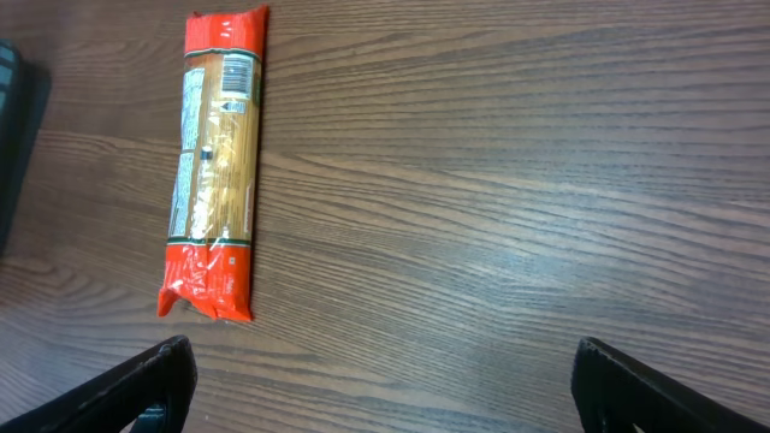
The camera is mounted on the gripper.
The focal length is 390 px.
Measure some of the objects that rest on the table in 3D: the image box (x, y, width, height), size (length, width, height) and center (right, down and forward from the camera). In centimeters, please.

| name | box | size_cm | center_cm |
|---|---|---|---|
| red spaghetti package | [158, 6, 109, 315] | [29.3, 7.8, 4.5] | [-15.2, -5.8, 36.0] |

